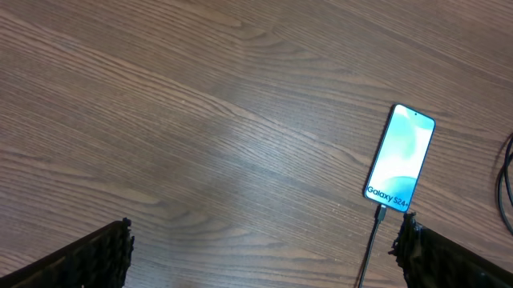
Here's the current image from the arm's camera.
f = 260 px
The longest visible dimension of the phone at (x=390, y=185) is 0.155 m.
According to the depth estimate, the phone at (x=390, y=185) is 0.394 m from the camera.
